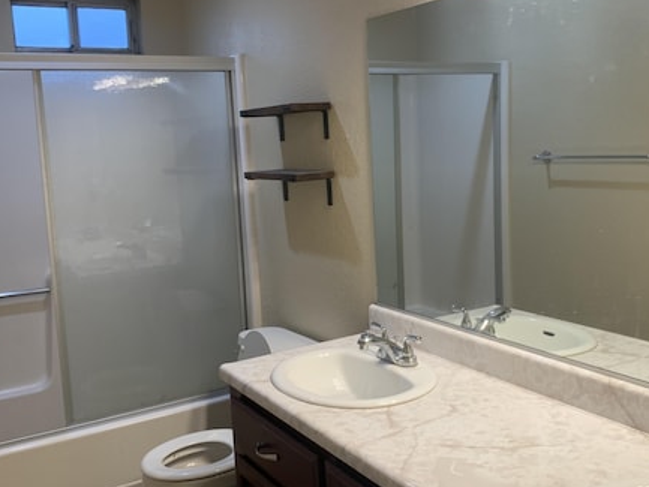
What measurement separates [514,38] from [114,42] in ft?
8.40

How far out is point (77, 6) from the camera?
351 cm

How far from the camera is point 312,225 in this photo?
2.67 metres

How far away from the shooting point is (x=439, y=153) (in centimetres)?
206

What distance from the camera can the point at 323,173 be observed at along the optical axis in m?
2.45

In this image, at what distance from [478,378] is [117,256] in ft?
6.03

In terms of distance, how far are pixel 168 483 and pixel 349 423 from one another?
1.09m

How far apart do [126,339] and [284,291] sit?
30.2 inches

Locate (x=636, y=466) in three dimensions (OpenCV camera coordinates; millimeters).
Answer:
(596, 426, 1291)

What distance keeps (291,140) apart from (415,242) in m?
0.80

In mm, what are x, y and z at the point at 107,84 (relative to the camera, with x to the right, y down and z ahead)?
(-939, -688, 2950)

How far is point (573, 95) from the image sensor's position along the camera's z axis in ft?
5.24

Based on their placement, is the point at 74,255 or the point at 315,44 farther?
the point at 74,255

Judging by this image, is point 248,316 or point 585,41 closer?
point 585,41

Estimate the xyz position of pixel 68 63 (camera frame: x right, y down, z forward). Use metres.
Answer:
(-1.06, -0.75, 2.84)

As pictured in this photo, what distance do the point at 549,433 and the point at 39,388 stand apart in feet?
9.12

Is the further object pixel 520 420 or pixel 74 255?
pixel 74 255

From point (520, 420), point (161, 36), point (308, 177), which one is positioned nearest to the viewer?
point (520, 420)

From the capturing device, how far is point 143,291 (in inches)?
123

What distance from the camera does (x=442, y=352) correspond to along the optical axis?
6.64 ft

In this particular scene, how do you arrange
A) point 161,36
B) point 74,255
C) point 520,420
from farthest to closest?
point 161,36
point 74,255
point 520,420

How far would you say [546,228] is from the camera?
1719mm

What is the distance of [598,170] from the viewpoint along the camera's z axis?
1550 mm
